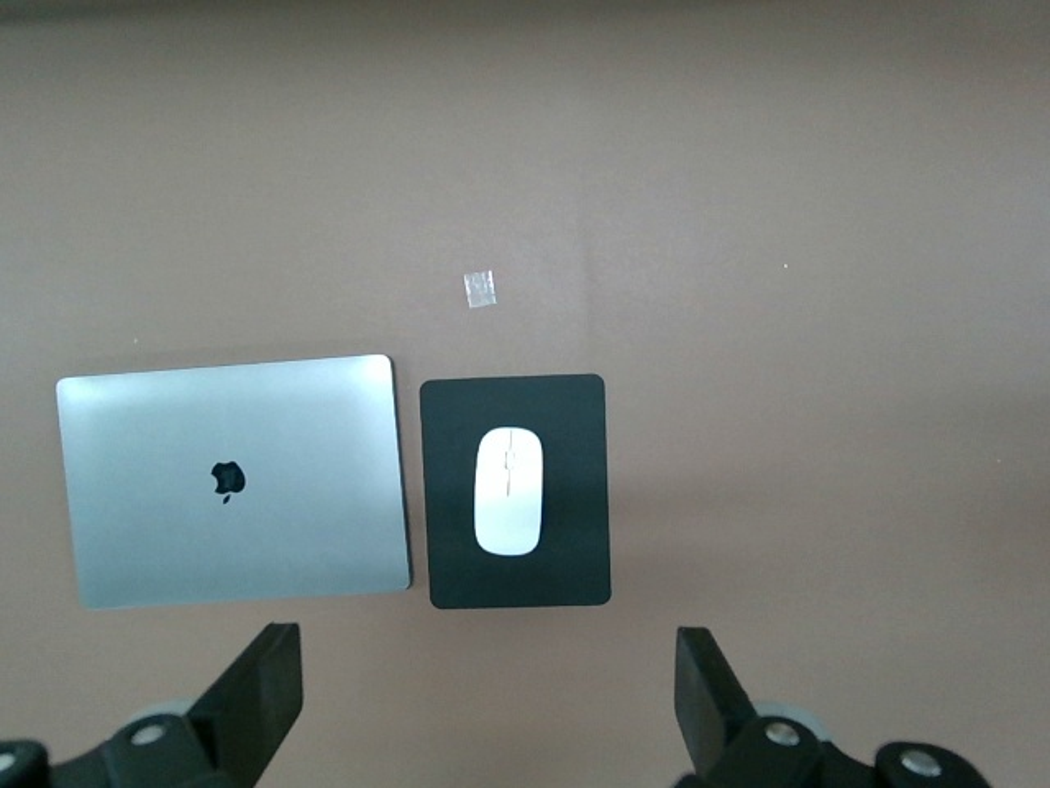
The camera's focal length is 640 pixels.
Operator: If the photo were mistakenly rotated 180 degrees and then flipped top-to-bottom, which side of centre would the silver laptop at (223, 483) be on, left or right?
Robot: Right.
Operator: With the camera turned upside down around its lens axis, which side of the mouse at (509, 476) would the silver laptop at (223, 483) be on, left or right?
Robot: Right.
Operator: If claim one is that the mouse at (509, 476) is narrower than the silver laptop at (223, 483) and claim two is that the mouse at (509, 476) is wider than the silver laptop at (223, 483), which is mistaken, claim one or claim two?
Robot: Claim two.
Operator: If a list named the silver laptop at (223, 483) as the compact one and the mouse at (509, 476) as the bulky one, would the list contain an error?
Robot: Yes.
